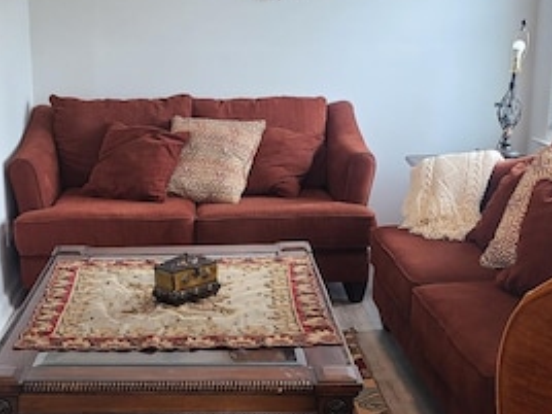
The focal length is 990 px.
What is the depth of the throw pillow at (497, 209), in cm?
387.5
